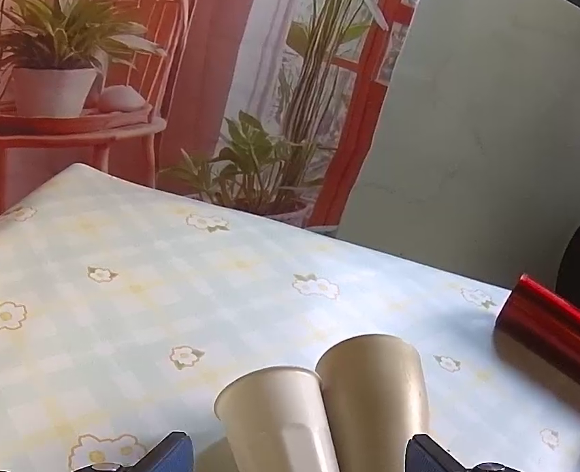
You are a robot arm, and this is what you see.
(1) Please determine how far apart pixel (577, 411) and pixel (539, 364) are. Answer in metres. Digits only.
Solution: 0.062
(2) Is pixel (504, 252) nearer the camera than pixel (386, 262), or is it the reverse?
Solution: pixel (386, 262)
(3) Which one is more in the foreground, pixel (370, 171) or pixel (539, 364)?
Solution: pixel (539, 364)
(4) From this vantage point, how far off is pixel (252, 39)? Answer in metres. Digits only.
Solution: 0.843
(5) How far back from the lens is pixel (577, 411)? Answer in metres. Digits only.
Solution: 0.382
